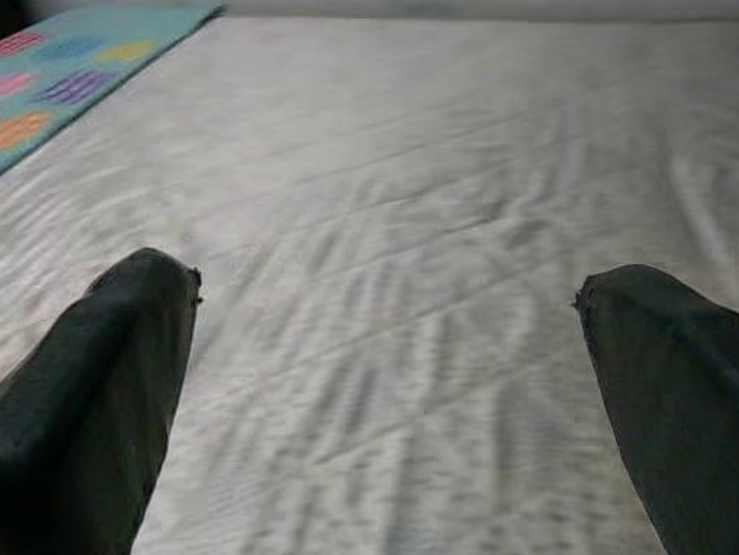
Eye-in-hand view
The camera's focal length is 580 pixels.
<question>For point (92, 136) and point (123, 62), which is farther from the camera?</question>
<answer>Point (123, 62)</answer>
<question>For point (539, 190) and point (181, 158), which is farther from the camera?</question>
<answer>Point (181, 158)</answer>
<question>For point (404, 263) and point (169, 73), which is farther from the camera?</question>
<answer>Point (169, 73)</answer>
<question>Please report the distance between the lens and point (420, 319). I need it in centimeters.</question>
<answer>56.5 centimeters</answer>
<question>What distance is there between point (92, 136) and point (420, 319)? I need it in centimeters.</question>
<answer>65.1 centimeters</answer>
